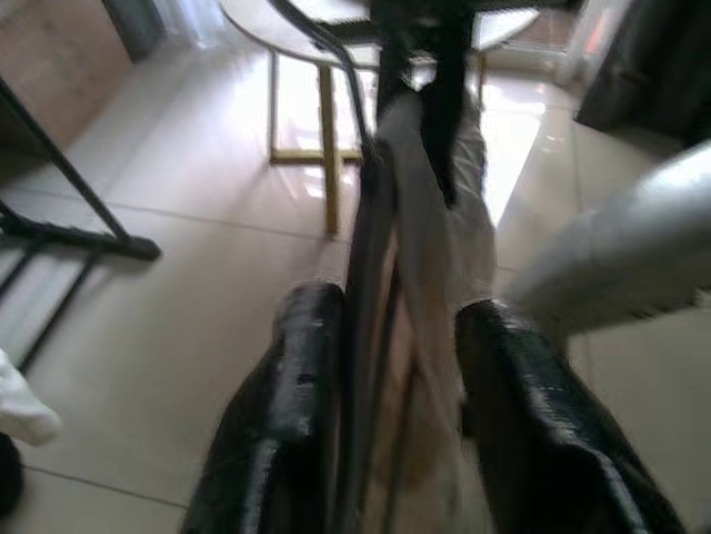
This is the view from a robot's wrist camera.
What is the depth value of the point at [679, 220] in cm? Round it. Return JSON.
=> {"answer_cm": 31}
Can you tell me which is farther away, the point at [329, 339] or the point at [81, 375]? Return JSON.
=> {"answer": "point at [81, 375]"}
Which one is less deep in the scene, the point at [39, 78] or the point at [611, 290]? Return JSON.
=> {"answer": "point at [611, 290]"}
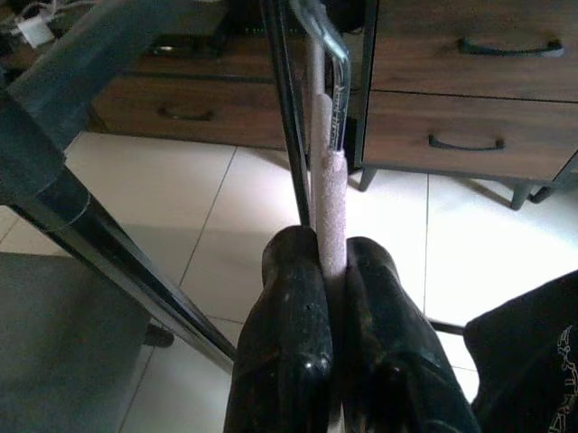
What is the depth value of the point at [17, 20] in cm? Round it. Return JSON.
=> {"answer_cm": 83}
Can you tell me which is farther away, the point at [413, 246] or the point at [517, 170]? Return JSON.
=> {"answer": "point at [413, 246]"}
Which one is less deep in the scene, the point at [452, 253] or the point at [512, 123]? Return JSON.
=> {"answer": "point at [512, 123]"}
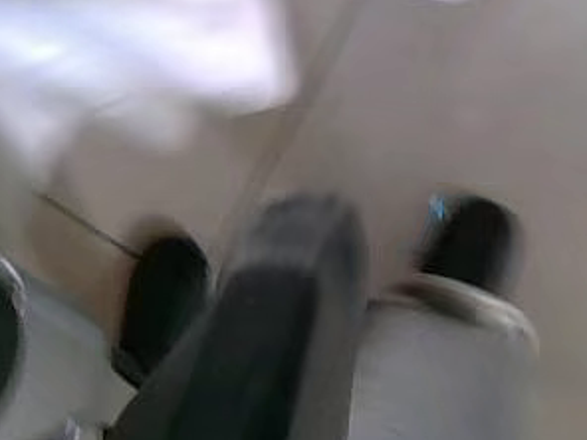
What is the depth value of the point at [318, 58] in cm? Round it. Return JSON.
=> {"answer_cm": 59}
Can you tell me which is farther away, the point at [14, 330] or the point at [322, 171]? Return JSON.
=> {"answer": "point at [322, 171]"}
Which one is less deep in the scene, the point at [512, 228] or the point at [42, 405]? Return JSON.
=> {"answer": "point at [42, 405]"}
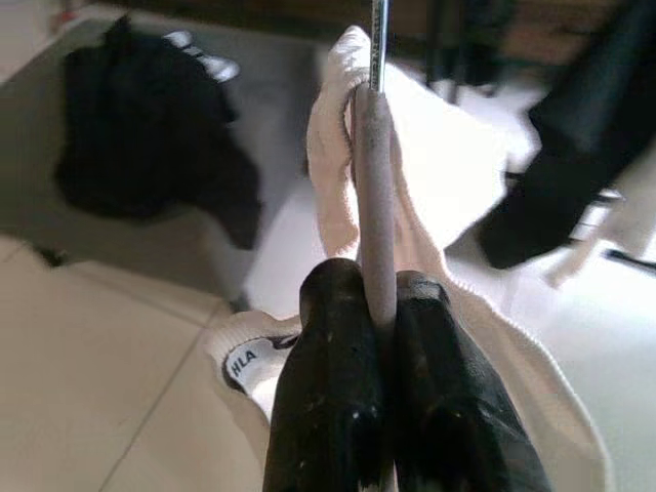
What is the depth value of the point at [208, 48] in cm? Round it. Return JSON.
=> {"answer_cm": 82}
Can you tell me which is farther away, the point at [403, 366] or the point at [175, 363]? Return JSON.
=> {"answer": "point at [175, 363]"}
Which one is less deep in the scene, the point at [425, 373] or the point at [378, 120]? Return JSON.
=> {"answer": "point at [425, 373]"}
